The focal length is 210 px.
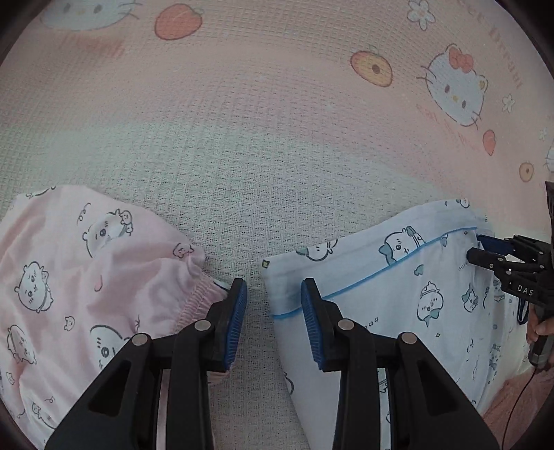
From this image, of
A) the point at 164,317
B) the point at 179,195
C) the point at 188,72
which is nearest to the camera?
the point at 164,317

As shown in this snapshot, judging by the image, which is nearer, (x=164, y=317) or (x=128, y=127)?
(x=164, y=317)

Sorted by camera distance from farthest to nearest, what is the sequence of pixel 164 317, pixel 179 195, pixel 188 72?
1. pixel 188 72
2. pixel 179 195
3. pixel 164 317

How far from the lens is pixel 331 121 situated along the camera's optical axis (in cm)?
17.6

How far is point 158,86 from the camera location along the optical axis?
15.4 centimetres

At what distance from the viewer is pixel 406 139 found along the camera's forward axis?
19.4cm

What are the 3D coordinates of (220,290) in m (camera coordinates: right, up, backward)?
(-0.029, -0.033, -0.110)

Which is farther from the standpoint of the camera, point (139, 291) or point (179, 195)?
point (179, 195)

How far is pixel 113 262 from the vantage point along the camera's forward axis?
0.09 meters

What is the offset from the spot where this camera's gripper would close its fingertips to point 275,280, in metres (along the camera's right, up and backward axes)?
(0.001, 0.005, 0.006)

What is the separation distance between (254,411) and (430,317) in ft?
0.53

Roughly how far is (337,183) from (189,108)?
0.460 feet

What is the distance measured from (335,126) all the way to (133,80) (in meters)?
0.22

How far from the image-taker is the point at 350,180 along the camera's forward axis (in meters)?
0.16

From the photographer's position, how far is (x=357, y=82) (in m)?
0.20

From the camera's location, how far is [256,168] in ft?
0.49

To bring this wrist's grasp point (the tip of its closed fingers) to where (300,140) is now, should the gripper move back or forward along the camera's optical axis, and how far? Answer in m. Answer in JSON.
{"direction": "forward", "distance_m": 0.032}

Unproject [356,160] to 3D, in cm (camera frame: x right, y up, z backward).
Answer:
(7.3, 6.1, -16.9)

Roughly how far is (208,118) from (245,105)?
1.39 inches

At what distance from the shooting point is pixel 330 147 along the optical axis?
0.17 meters

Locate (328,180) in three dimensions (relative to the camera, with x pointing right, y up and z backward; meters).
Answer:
(0.043, 0.038, -0.157)

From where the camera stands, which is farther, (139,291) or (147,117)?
(147,117)

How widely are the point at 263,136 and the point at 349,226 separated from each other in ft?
0.32

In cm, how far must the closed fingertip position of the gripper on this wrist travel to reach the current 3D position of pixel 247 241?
3.2

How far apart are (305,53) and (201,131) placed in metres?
0.18

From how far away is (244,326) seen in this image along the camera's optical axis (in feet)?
0.39

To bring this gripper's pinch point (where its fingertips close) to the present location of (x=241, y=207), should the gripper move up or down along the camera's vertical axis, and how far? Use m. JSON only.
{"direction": "up", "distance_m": 0.049}
